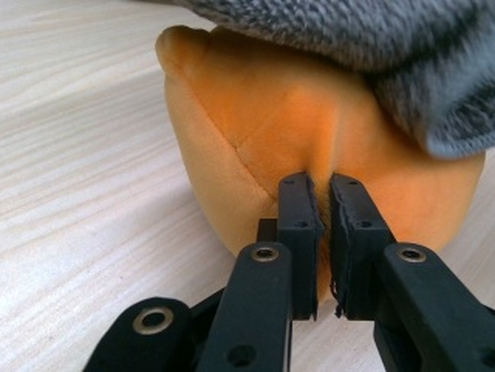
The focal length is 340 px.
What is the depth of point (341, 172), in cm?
10.9
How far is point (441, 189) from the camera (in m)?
0.12
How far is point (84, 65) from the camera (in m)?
0.23
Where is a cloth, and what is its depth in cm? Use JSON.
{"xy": [463, 64], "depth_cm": 11.1}
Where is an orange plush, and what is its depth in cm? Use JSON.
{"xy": [279, 115], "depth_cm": 10.2}
